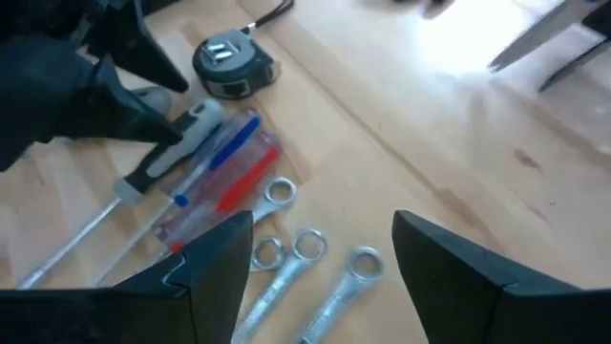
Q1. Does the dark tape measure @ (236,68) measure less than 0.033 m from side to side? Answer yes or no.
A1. No

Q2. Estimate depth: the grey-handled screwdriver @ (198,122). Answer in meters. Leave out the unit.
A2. 0.235

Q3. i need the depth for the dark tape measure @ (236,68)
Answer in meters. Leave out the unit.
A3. 0.257

